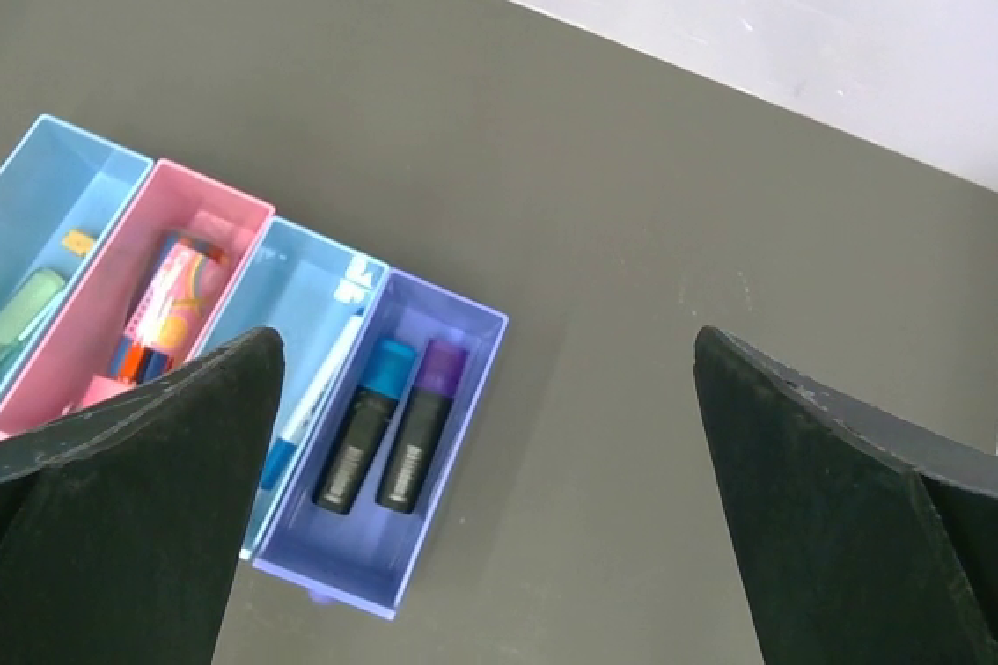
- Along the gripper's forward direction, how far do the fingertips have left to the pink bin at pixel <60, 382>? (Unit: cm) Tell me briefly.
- 11 centimeters from the fingertips.
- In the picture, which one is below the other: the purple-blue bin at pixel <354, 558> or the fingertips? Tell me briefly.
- The purple-blue bin at pixel <354, 558> appears below the fingertips in the picture.
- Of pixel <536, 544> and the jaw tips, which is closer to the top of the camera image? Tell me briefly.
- The jaw tips are nearer the top of the camera image than pixel <536, 544>.
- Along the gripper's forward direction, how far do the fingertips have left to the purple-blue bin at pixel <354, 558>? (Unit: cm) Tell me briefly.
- 4 centimeters from the fingertips.
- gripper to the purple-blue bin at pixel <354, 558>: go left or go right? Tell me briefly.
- Left for the purple-blue bin at pixel <354, 558>.
